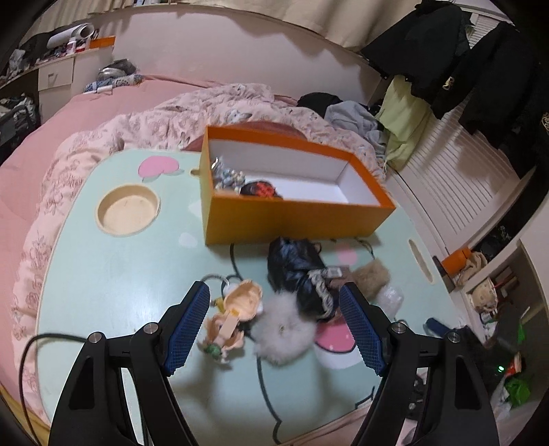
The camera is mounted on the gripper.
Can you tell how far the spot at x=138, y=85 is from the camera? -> Approximately 84.6 centimetres
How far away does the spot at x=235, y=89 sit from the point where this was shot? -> Approximately 91.2 centimetres
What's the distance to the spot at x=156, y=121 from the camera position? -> Approximately 52.7 centimetres
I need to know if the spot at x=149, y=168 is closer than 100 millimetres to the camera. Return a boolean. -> False
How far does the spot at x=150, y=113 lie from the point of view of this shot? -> Approximately 52.8 centimetres
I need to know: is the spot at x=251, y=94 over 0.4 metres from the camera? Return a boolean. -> True
